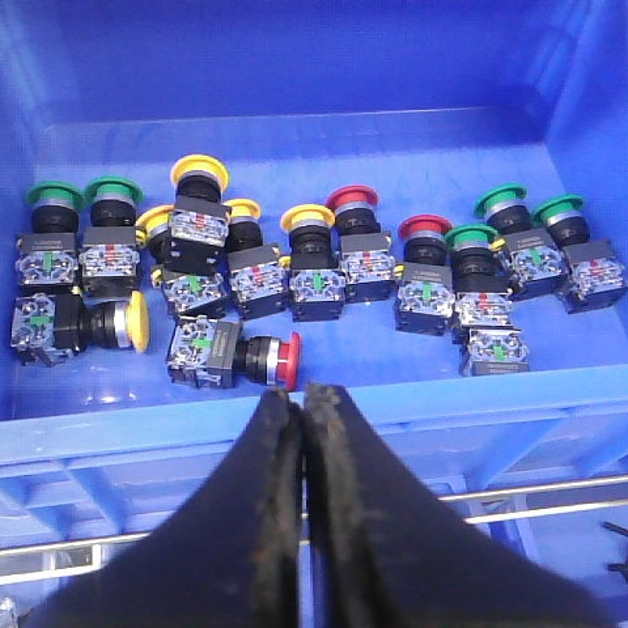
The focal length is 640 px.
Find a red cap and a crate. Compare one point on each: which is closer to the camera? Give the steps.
Red cap: at (353, 192), depth ≈ 45.1 cm
Crate: at (432, 104), depth ≈ 53.2 cm
Compare the depths: 45.1 < 53.2
Closer: red cap
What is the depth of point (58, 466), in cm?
23.5
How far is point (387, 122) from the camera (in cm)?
52.8
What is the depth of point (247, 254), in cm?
41.9
